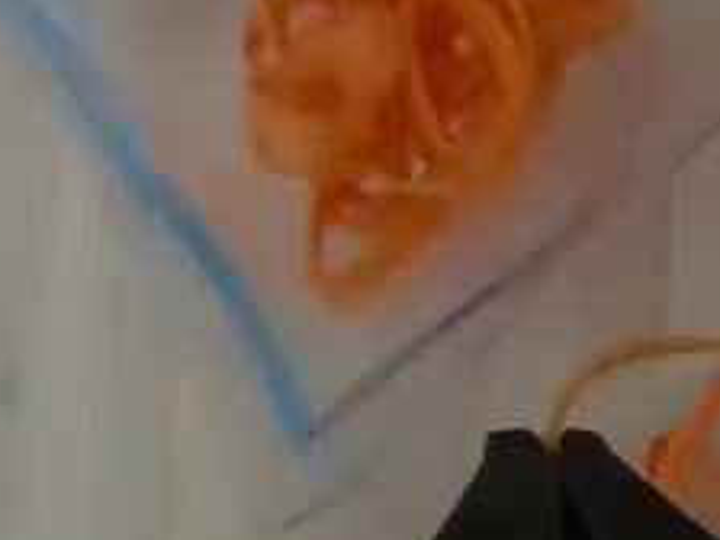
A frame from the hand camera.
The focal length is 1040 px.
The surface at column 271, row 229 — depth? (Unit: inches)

11 inches.

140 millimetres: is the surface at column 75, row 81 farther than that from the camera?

Yes.

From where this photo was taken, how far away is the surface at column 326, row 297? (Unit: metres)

0.27 metres.

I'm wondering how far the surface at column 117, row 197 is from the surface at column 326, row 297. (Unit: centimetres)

7 centimetres.

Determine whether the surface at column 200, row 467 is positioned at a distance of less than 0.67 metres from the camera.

Yes.

